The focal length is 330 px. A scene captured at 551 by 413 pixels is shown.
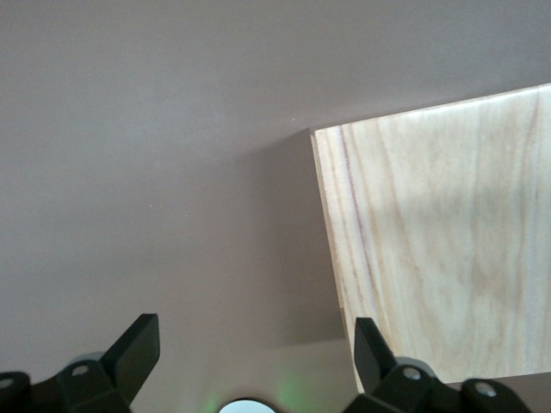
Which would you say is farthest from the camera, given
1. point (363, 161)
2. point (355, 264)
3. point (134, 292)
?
point (134, 292)

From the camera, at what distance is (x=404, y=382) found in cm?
10.1

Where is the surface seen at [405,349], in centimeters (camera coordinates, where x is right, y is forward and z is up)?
(15.8, 41.4, -17.4)

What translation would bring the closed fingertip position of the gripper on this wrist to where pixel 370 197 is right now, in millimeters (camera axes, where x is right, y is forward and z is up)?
(112, 204, 76)

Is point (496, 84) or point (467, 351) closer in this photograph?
point (467, 351)

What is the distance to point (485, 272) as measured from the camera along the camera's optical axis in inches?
15.08

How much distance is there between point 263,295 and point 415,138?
0.42 m

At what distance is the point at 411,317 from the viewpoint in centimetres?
40.2

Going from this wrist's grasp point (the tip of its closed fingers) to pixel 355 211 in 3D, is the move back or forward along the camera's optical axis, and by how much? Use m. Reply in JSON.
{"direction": "forward", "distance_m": 0.209}

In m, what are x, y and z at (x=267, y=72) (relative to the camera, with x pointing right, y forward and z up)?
(-0.018, 0.541, 0.224)

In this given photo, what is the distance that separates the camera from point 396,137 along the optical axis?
350 mm

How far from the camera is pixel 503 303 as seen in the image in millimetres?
393

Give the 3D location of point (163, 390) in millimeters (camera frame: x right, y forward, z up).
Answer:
(-250, 719, -391)

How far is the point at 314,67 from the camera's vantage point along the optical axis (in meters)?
0.53

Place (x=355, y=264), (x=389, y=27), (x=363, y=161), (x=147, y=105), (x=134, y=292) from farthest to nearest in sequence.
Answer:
(x=134, y=292), (x=147, y=105), (x=389, y=27), (x=355, y=264), (x=363, y=161)

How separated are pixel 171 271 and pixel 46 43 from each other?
0.45 meters

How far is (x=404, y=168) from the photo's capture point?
1.174ft

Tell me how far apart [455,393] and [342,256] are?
0.28 m

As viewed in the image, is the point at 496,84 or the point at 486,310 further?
the point at 496,84

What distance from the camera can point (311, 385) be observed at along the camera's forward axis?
27.13 inches

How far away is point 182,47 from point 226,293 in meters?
0.44

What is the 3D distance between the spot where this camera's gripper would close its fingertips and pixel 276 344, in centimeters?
54.7

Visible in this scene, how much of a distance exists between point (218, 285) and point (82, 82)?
43.2 cm

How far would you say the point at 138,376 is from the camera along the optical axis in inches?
5.11

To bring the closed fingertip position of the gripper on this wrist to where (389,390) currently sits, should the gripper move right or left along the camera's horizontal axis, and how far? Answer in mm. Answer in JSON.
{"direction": "right", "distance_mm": 43}

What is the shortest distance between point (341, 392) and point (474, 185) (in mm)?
530

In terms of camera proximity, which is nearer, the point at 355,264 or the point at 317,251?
the point at 355,264
